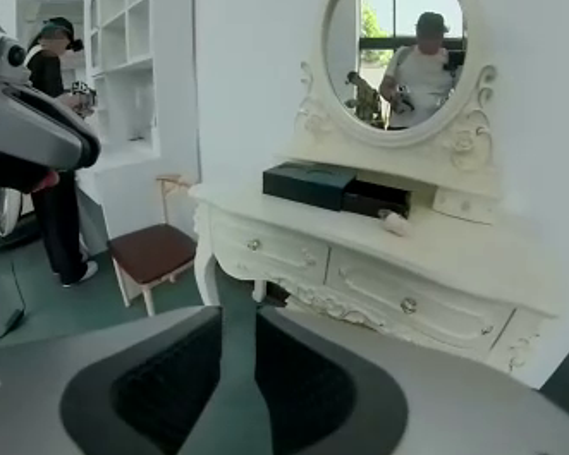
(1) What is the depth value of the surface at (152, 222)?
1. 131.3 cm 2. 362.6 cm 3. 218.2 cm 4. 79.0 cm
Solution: 1
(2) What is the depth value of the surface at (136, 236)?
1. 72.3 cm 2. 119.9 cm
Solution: 2
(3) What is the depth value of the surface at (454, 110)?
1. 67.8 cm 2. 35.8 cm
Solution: 1
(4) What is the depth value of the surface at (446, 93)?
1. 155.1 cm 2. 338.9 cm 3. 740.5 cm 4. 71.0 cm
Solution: 4
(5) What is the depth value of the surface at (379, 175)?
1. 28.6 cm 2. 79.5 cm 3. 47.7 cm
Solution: 2
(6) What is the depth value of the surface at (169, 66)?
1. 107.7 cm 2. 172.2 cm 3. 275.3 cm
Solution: 1
